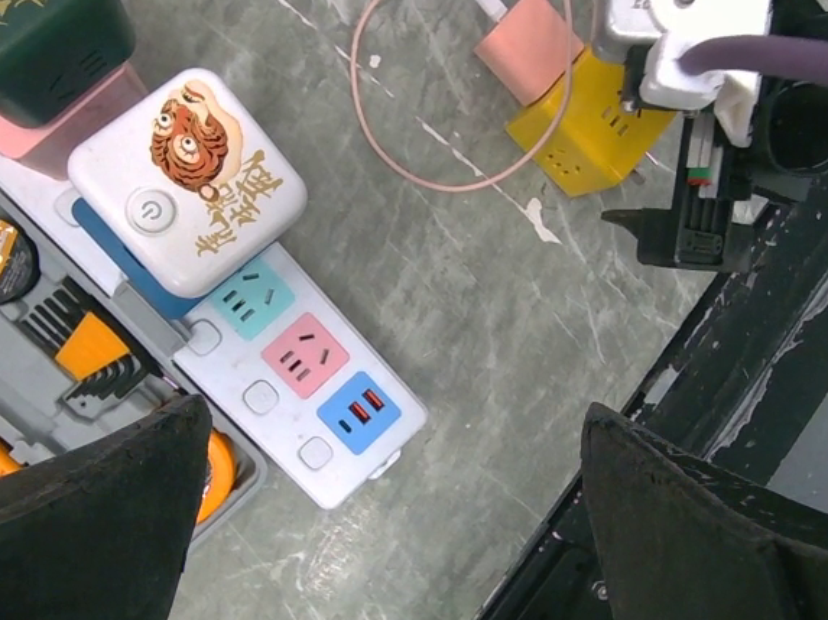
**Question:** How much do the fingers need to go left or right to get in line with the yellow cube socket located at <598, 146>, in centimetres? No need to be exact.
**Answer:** Right 10 cm

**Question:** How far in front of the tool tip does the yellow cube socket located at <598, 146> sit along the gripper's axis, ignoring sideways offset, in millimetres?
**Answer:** About 200 mm

